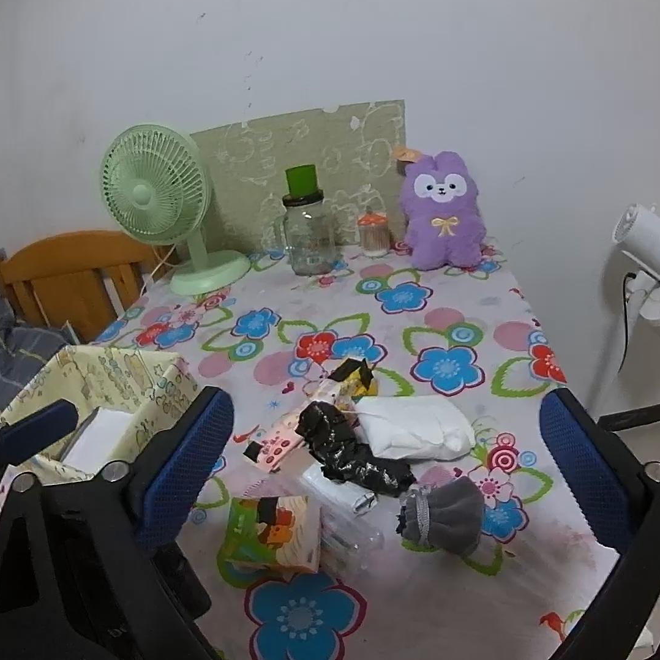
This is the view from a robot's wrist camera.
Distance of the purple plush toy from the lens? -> The camera is 616 mm from the purple plush toy.
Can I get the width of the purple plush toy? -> I'd estimate 123 mm.
